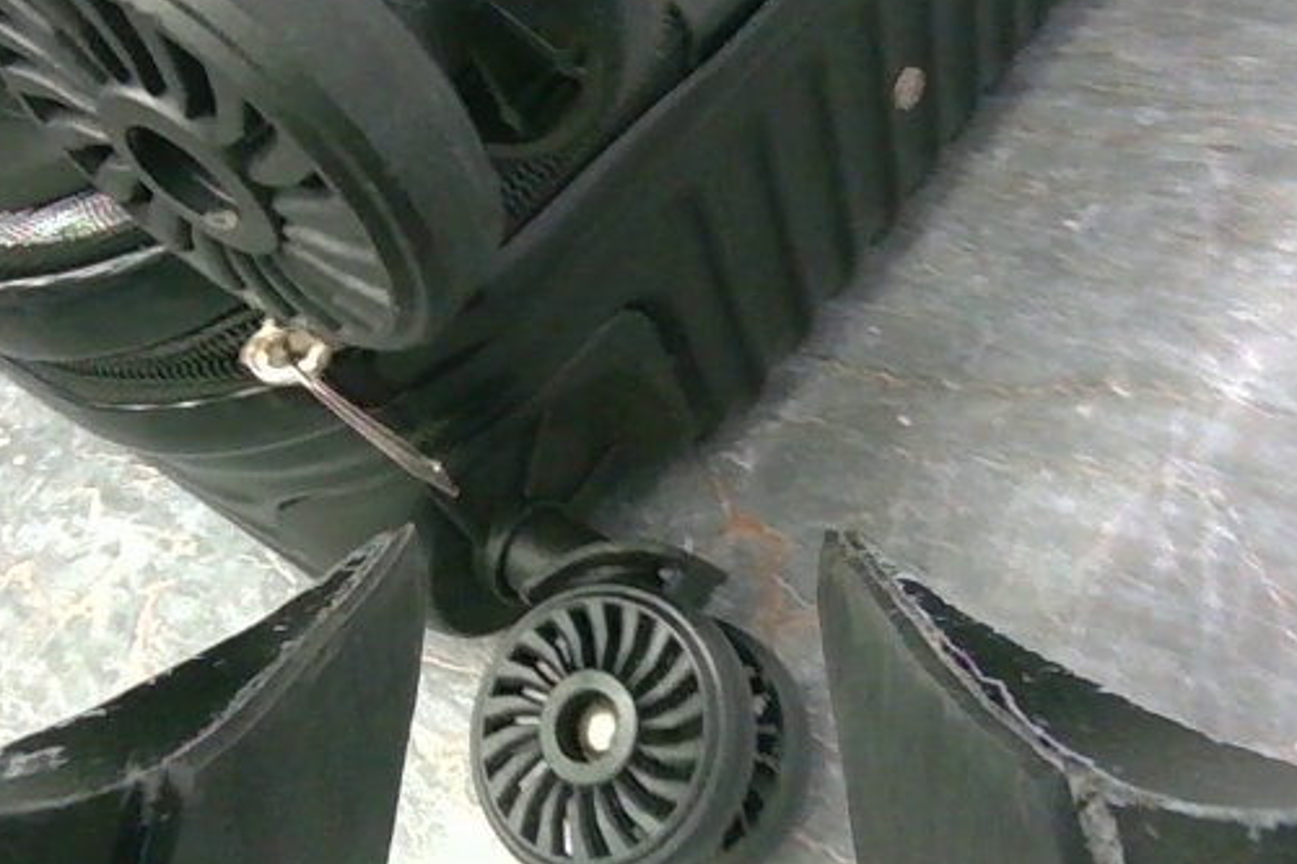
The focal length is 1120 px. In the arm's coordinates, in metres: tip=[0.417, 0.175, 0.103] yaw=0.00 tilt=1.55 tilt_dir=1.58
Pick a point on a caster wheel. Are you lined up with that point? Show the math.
Caster wheel: pixel (616, 730)
Where the gripper would land if lowered vertically: (618, 550)
Offset right in the picture ~ -0.015 m
Offset up in the picture ~ -0.003 m
Picture right, in the arm's axes = (cos(yaw), sin(yaw)) = (cos(0.00), sin(0.00)) = (1.000, 0.000)
Picture up, in the arm's axes = (-sin(yaw), cos(yaw)) = (0.000, 1.000)
Move = offset right * picture right + offset up * picture up = -0.015 * (1.000, 0.000) + (-0.003) * (0.000, 1.000) = (-0.015, -0.003) m
Target = tip + move = (0.417, 0.175) + (-0.015, -0.003) = (0.402, 0.172) m
Distance to move = sqrt((-0.015)**2 + (-0.003)**2) = 0.015 m
Lined up (within 0.02 m)? 0.015 < 0.02, so yes
